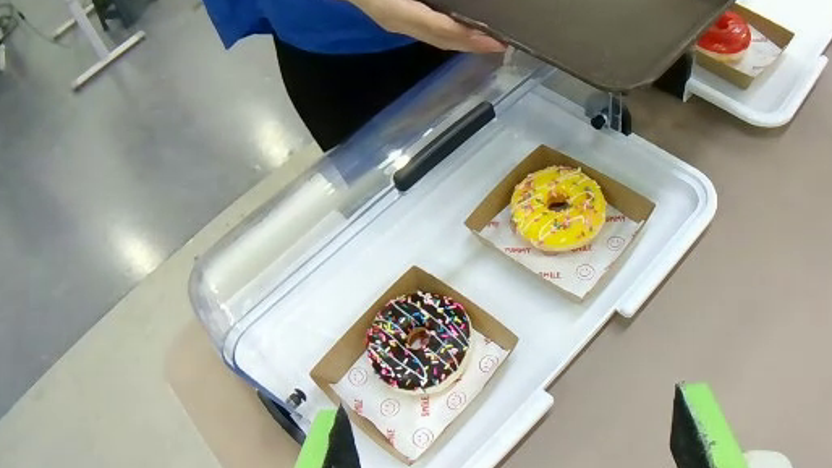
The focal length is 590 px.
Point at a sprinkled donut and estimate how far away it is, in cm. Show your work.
Location: (418, 336)
Edges: (366, 335), (467, 348)
Span in pixels = √((467 - 366)² + (348 - 335)²) = 102 px
Real span ≈ 9.2 cm
Depth = focal length · real span / span in pixels = 590 · 9.2 / 102 = 53.2 cm
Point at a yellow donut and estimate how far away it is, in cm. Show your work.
Location: (559, 206)
Edges: (512, 209), (606, 209)
Span in pixels = 606 - 512 = 94 px
Real span ≈ 9.2 cm
Depth = focal length · real span / span in pixels = 590 · 9.2 / 94 = 57.7 cm
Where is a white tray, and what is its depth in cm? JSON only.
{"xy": [415, 229], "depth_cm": 60.4}
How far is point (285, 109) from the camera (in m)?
2.133
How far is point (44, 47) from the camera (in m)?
2.849
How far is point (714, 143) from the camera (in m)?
0.632
